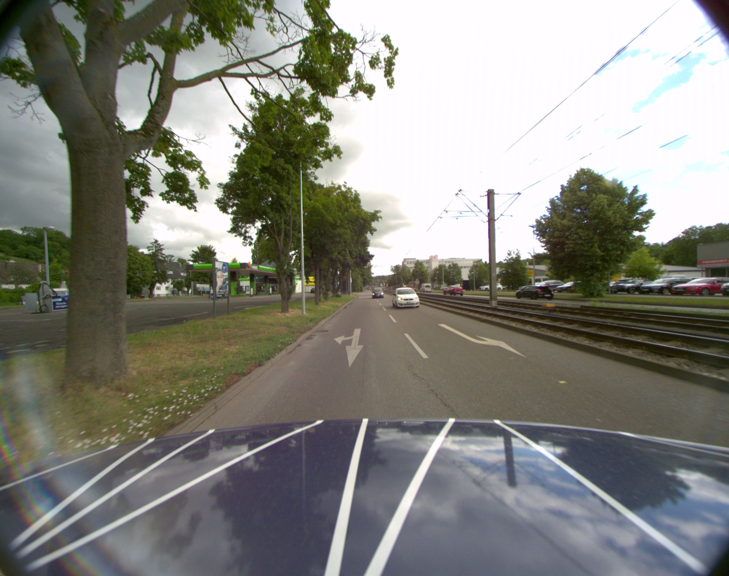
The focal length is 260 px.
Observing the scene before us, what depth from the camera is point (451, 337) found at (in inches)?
329

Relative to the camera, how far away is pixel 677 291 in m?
20.3

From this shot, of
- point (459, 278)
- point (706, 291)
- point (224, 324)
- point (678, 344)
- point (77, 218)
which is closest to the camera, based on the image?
point (77, 218)

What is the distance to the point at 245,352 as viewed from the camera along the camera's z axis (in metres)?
6.19

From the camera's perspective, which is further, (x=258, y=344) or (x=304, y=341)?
(x=304, y=341)

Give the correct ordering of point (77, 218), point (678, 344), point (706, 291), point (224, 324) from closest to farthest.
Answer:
point (77, 218) → point (678, 344) → point (224, 324) → point (706, 291)

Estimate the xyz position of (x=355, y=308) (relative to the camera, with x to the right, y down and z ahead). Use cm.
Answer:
(-84, 148, 2174)

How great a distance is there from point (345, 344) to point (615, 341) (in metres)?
7.30

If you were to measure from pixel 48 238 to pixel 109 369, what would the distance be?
785 inches

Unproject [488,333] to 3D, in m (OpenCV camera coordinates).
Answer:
(4.03, 1.42, 8.42)

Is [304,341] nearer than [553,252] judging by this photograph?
Yes

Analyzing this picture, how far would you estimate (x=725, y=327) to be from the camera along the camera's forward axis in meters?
7.55

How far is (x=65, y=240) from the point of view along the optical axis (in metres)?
3.15

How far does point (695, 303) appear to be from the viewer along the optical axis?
52.2 feet

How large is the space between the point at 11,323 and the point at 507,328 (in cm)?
2069

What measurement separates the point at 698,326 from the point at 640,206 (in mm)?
18155

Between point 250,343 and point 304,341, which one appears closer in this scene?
point 250,343

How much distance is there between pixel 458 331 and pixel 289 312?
8.84 meters

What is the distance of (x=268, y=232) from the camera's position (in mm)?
13913

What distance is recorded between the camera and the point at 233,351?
6.22 metres

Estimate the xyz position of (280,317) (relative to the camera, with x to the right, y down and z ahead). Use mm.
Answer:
(-4192, 1283, 12547)

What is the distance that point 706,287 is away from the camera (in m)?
19.4

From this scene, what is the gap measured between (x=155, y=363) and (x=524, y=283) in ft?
166
